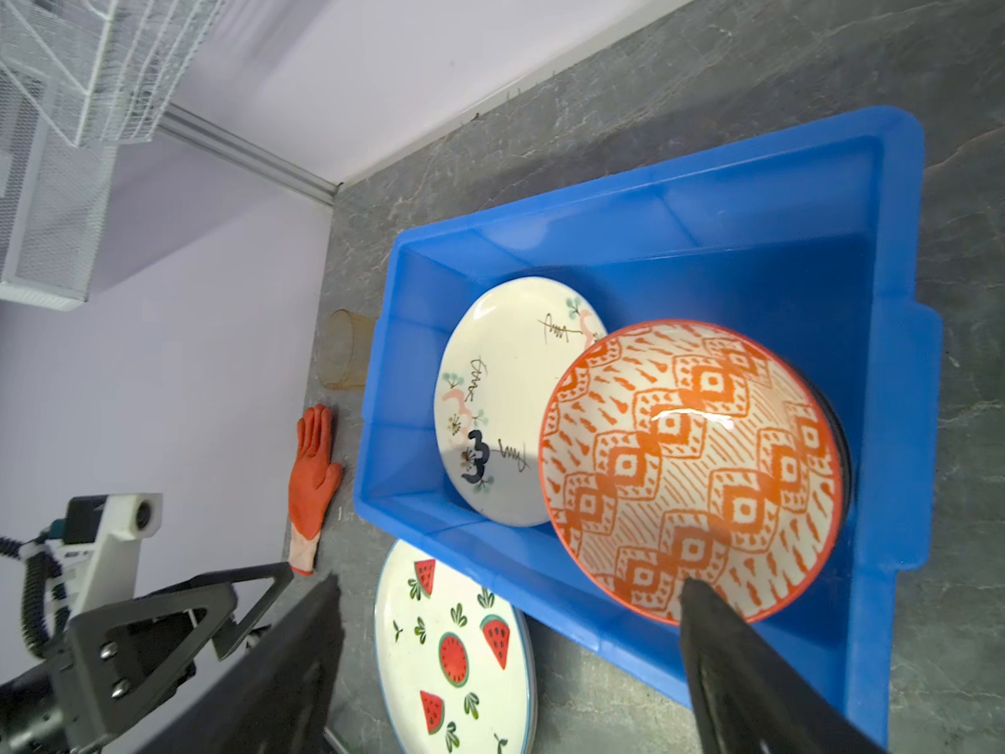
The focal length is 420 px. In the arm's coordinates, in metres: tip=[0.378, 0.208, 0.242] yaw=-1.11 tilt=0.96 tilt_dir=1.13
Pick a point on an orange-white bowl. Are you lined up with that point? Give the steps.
Orange-white bowl: pixel (691, 470)
Spot straight below the gripper: (711, 532)
Offset right in the image ≈ -0.008 m
Offset up in the image ≈ 0.027 m
Image right, in the arm's axes = (cos(yaw), sin(yaw)) = (cos(-1.11), sin(-1.11)) = (0.445, -0.896)
Image up, in the arm's axes = (-sin(yaw), cos(yaw)) = (0.896, 0.445)
Move = offset right * image right + offset up * image up = -0.008 * (0.445, -0.896) + 0.027 * (0.896, 0.445) = (0.021, 0.019) m
Target = tip + move = (0.378, 0.208) + (0.021, 0.019) = (0.399, 0.227) m
Length of the move = sqrt(0.021^2 + 0.019^2) = 0.028 m
Lined up (within 0.02 m)? 0.028 >= 0.02, so no
